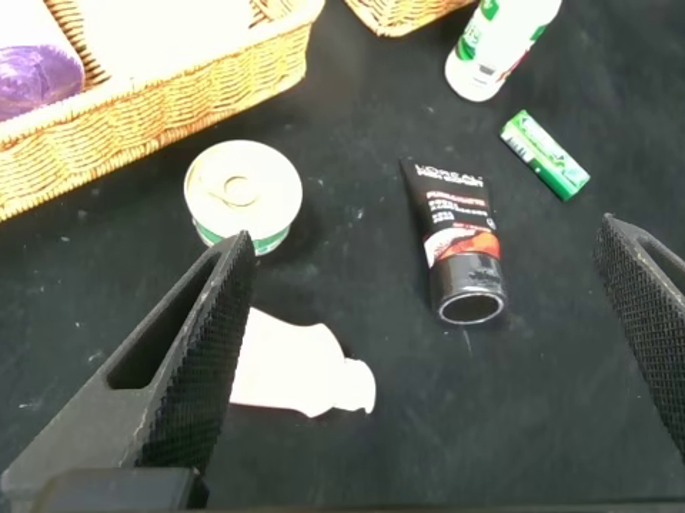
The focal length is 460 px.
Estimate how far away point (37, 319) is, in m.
0.24
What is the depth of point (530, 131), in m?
0.38
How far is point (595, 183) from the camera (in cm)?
41.0
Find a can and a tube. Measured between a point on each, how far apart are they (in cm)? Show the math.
Can: at (243, 183), depth: about 26.9 cm
Tube: at (448, 193), depth: about 32.7 cm
Offset across the image: about 12.8 cm
Depth offset = 32.7 - 26.9 = 5.8 cm
Distance = sqrt(offset across the image^2 + depth offset^2) = sqrt(12.8^2 + 5.8^2) = 14.1 cm
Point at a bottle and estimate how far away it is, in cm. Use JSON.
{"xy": [508, 22], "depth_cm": 32.9}
